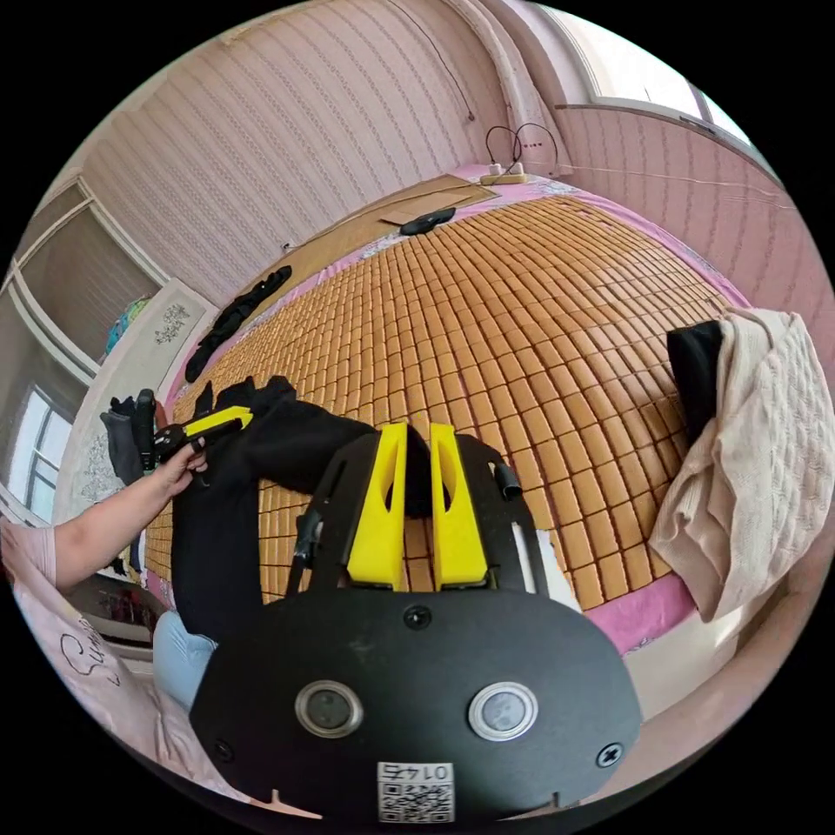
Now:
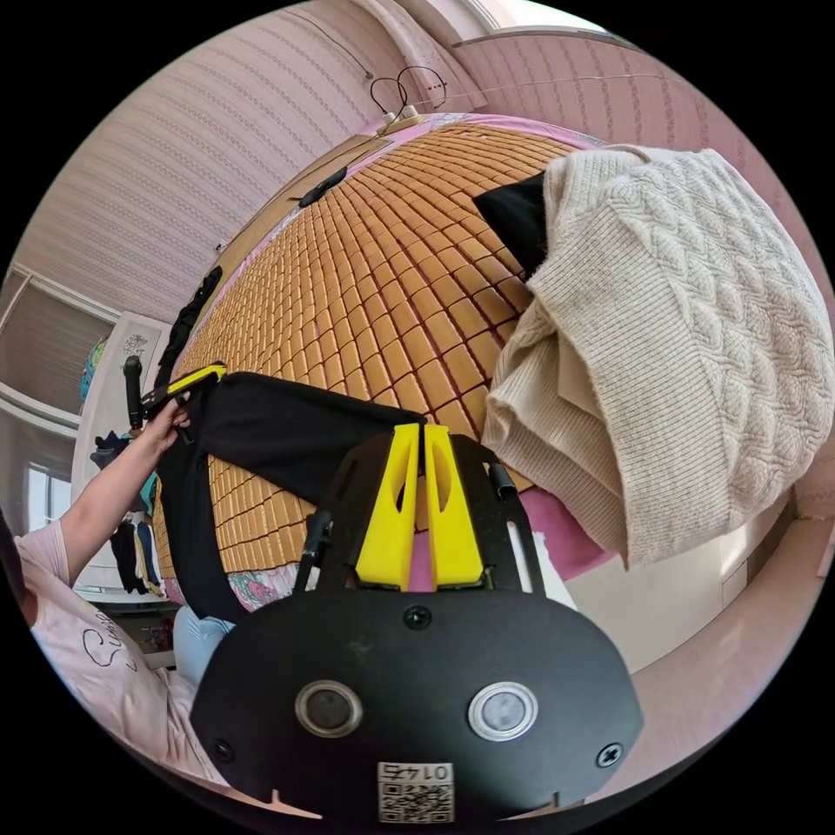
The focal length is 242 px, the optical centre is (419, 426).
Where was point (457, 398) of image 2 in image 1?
[632, 500]
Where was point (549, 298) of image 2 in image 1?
[725, 450]
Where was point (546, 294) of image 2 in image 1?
[725, 447]
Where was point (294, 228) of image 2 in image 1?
[394, 254]
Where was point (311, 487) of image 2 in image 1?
hidden
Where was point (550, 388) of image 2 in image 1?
[703, 505]
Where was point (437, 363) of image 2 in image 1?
[618, 465]
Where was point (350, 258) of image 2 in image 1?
[500, 317]
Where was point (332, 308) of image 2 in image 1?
[489, 368]
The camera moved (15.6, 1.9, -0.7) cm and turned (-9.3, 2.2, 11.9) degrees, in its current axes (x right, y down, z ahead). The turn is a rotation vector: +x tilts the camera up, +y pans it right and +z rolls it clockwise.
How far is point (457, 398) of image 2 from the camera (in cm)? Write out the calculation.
Match in image 1: (632, 500)
Lens distortion: too large to triangulate
Depth by eye ≈ 17.4 cm
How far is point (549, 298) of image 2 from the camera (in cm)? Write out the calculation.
Match in image 1: (725, 450)
Lens distortion: too large to triangulate
Depth by eye ≈ 9.9 cm
